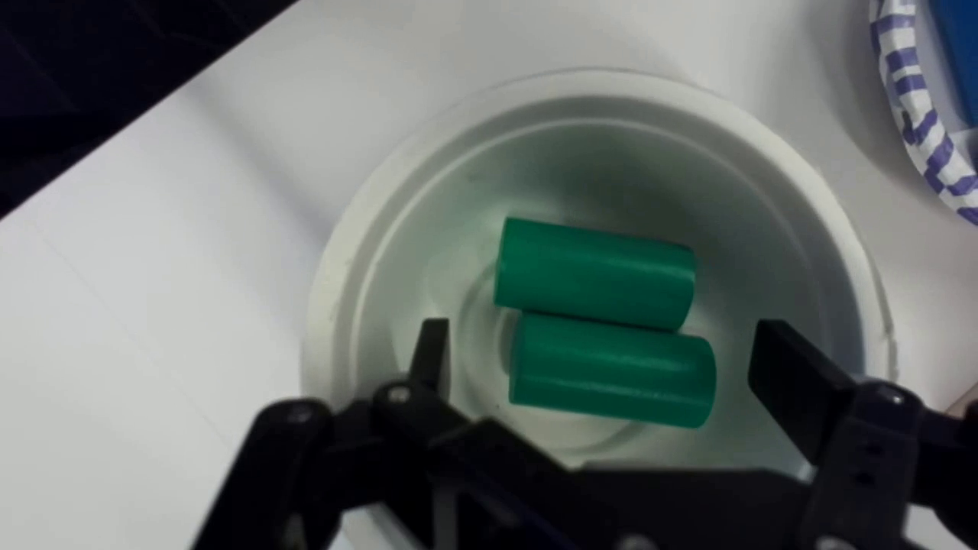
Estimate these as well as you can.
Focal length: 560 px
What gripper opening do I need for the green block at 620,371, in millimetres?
around 29 mm
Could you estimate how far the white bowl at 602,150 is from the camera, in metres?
around 0.164 m
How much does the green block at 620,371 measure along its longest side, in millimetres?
around 64 mm
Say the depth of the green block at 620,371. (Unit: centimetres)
around 17.3 cm
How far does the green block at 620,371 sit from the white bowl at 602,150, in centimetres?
around 6.8 cm
